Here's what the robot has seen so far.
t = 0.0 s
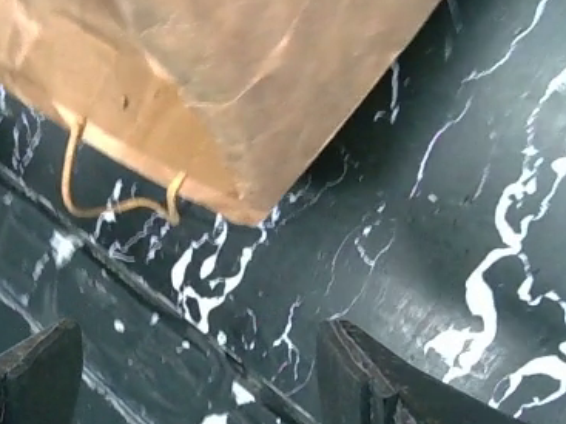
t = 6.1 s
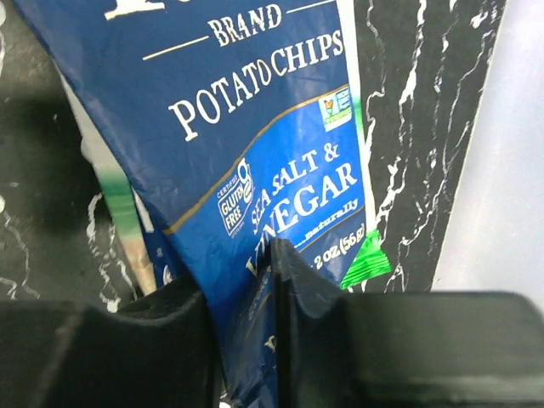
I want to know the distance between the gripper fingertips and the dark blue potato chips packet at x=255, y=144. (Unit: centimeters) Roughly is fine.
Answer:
4 cm
